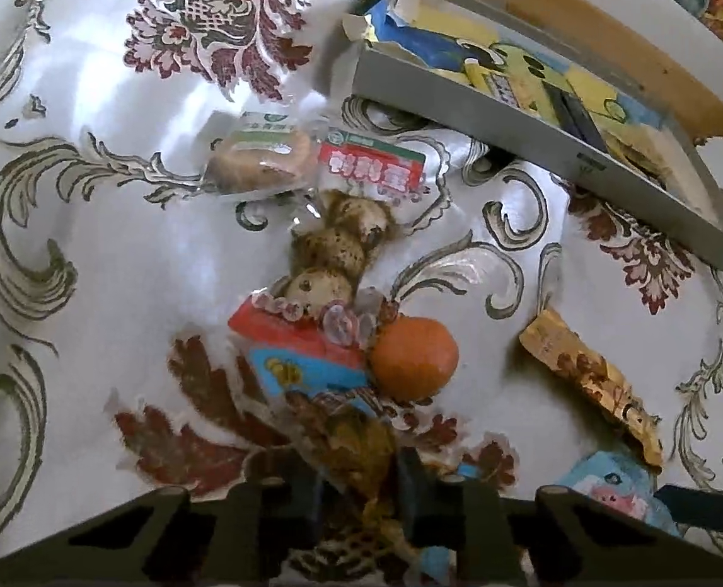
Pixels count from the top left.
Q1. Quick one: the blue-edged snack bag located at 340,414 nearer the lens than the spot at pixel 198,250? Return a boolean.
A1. true

